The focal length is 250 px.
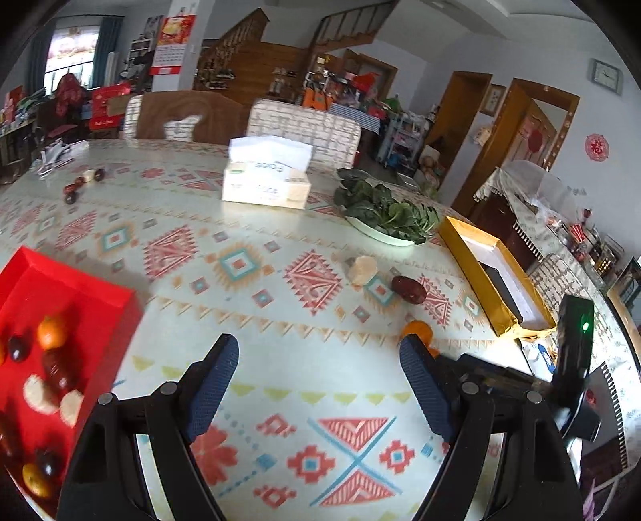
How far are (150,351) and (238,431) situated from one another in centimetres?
10.4

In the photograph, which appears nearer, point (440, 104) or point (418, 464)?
point (418, 464)

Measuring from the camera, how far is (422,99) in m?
3.409

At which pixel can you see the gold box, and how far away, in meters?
[473,276], 0.400 meters

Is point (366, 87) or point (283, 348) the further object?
point (366, 87)

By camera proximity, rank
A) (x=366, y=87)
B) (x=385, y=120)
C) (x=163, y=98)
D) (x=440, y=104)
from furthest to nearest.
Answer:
(x=385, y=120) > (x=440, y=104) > (x=366, y=87) > (x=163, y=98)

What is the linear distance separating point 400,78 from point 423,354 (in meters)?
5.183

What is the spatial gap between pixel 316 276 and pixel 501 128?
9.708 ft

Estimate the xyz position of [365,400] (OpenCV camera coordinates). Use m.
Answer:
(0.042, 0.121, 0.203)

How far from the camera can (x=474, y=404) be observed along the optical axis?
61 millimetres

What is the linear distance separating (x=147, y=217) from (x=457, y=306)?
493mm

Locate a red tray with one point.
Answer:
(100,296)

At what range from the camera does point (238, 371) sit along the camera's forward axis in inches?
7.54

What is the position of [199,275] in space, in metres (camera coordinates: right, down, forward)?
(-0.134, 0.006, 0.251)

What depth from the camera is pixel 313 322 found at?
0.253 meters

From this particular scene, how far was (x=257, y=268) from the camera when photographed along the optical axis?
286 mm

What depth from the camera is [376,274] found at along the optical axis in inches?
13.51

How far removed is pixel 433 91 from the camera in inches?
122.70

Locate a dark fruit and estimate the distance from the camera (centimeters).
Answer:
[409,289], 30.7 centimeters

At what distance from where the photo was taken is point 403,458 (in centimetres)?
16.4
